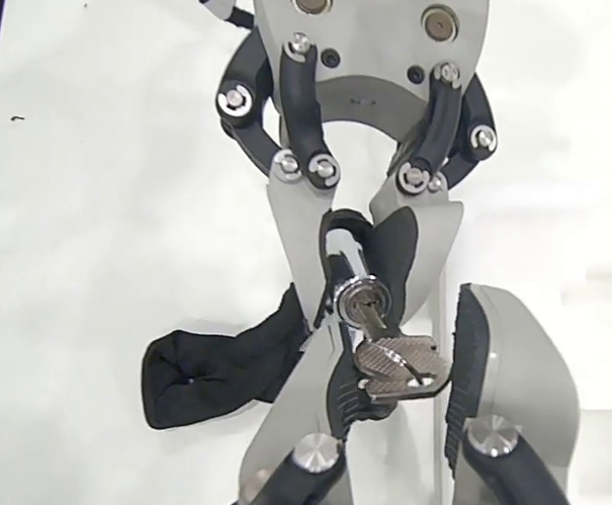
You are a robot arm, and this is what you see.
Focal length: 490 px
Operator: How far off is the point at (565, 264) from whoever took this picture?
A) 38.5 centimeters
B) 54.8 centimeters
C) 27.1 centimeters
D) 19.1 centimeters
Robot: C)
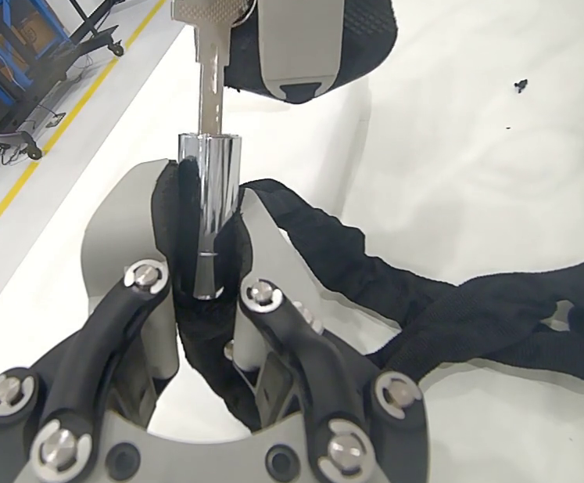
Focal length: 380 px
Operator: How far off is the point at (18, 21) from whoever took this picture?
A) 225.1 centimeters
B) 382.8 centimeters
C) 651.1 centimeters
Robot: A)
